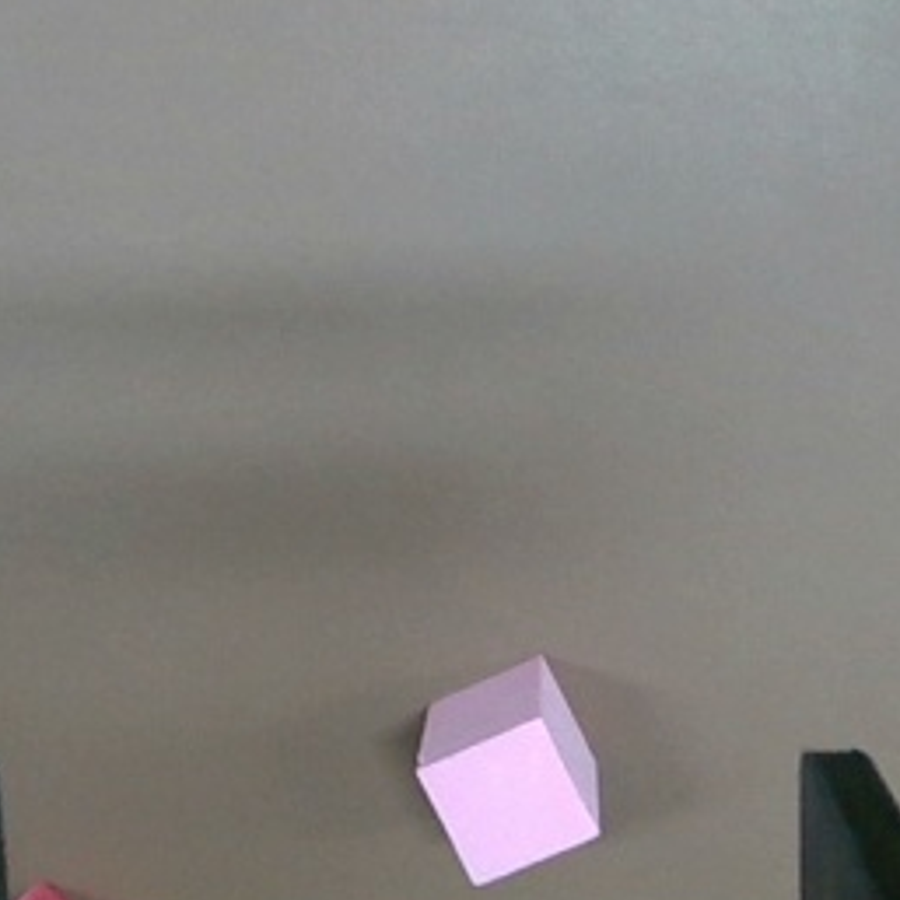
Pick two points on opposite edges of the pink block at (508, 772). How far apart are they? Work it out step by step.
True size ≈ 7.9 cm
Opposite edges: (472, 689), (546, 859)
Size in the image = √((546 − 472)² + (859 − 689)²) = 185 px
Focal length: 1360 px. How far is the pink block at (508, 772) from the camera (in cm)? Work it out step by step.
Distance from the camera = focal length × true size / size in the image = 1360 × 7.9 / 185 = 58.1 cm
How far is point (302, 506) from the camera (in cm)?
62.7
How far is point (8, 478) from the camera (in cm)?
63.1
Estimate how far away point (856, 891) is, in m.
0.127
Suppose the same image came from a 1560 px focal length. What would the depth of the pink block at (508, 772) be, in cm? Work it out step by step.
Distance from the camera = focal length × true size / size in the image = 1560 × 7.9 / 185 = 66.6 cm
